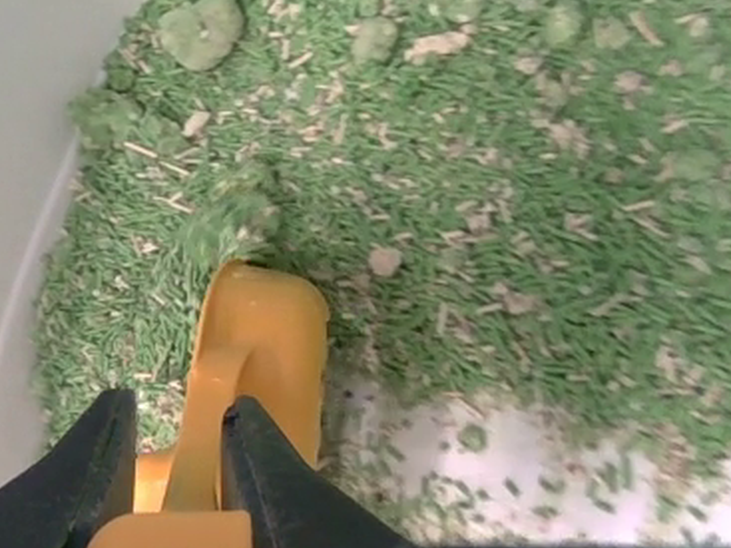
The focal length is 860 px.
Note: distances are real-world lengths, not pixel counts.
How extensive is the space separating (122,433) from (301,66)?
191mm

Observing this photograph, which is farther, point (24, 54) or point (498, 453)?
point (24, 54)

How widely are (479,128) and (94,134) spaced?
0.133 meters

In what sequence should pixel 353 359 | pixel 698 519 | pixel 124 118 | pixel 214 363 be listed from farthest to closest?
pixel 124 118
pixel 353 359
pixel 698 519
pixel 214 363

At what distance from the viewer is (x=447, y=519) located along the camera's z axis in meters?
0.257

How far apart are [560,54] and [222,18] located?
0.357 ft

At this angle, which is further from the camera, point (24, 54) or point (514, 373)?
point (24, 54)

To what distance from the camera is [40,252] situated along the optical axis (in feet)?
0.992

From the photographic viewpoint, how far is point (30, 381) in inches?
11.88

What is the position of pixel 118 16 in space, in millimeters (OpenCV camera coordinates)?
(-89, -93, 304)

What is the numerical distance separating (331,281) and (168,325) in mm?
63

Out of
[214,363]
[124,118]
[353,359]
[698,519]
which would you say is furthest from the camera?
[124,118]

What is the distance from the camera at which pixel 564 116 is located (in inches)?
10.01

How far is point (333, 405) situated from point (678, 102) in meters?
0.128

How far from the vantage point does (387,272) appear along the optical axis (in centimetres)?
26.3

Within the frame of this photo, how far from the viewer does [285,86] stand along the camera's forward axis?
291 millimetres

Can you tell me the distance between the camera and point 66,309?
30.1cm

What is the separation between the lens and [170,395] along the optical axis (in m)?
0.291

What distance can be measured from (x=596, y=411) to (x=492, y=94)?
0.303ft

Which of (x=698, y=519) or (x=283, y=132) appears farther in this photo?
(x=283, y=132)

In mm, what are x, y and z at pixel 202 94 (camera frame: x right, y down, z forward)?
(-58, -64, 303)

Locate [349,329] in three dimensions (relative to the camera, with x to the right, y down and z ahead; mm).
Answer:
(-6, 17, 272)

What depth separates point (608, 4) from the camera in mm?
250
